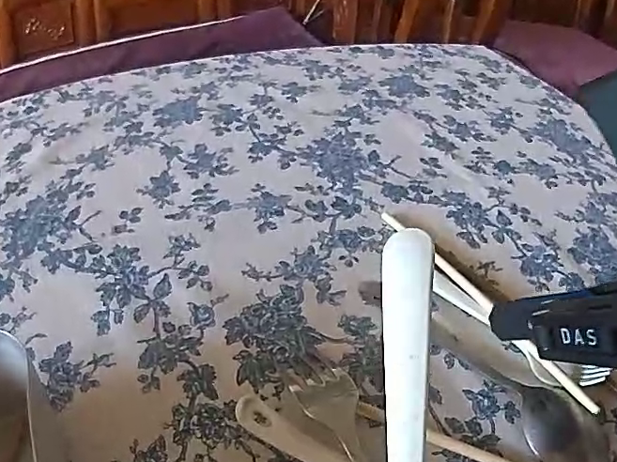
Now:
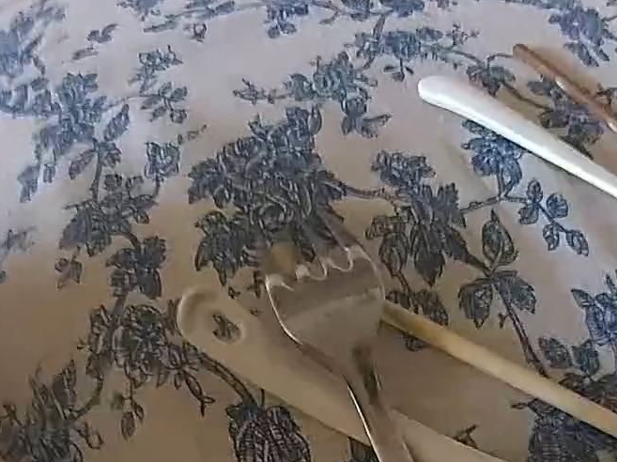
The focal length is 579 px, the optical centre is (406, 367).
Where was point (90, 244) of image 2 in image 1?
[163, 366]
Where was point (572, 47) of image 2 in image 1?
[462, 235]
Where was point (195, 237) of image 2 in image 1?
[234, 365]
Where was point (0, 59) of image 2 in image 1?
[45, 221]
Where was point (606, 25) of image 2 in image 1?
[486, 215]
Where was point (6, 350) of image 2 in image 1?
[108, 430]
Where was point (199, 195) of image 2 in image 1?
[232, 340]
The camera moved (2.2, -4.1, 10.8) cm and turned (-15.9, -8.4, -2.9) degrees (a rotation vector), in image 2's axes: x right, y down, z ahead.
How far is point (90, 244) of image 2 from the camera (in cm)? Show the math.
In image 1: (163, 366)
Lens distortion: too large to triangulate
Depth ≈ 16.2 cm
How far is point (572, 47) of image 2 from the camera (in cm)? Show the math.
In image 1: (462, 235)
Lens distortion: too large to triangulate
Depth ≈ 22.1 cm
